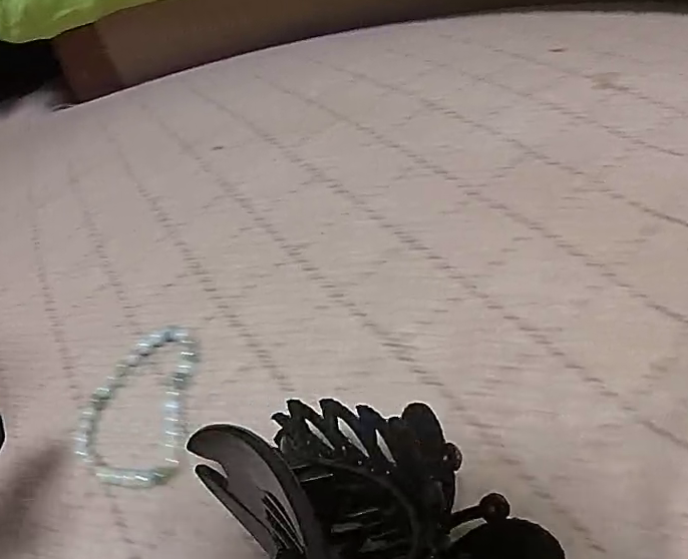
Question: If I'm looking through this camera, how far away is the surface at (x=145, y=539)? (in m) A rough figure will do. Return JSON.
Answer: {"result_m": 0.16}

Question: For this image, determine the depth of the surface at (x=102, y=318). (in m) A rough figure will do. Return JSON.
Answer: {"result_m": 0.25}

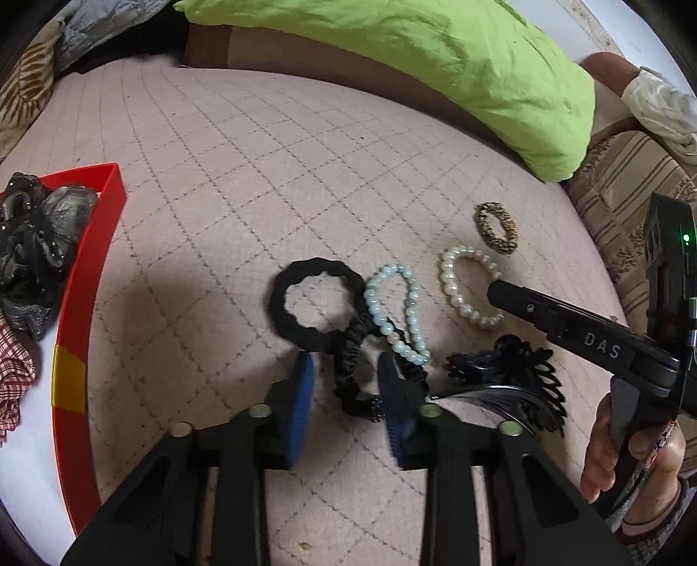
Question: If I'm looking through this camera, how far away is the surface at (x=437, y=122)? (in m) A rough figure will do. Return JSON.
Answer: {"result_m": 0.33}

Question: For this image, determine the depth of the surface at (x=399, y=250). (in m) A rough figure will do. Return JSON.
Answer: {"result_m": 0.18}

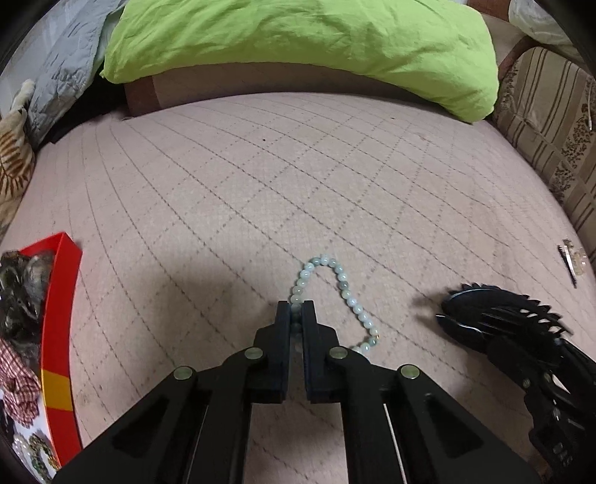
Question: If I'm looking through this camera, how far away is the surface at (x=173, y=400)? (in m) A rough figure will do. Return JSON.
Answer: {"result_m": 0.05}

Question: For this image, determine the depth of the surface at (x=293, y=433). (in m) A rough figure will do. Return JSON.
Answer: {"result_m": 0.09}

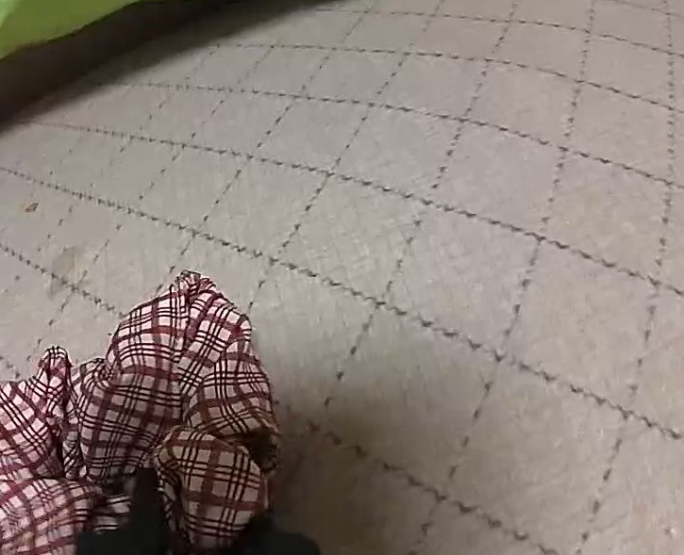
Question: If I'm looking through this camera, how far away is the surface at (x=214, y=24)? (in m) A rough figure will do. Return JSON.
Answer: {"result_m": 0.27}

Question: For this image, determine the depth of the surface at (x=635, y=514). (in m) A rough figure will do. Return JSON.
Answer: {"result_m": 0.11}

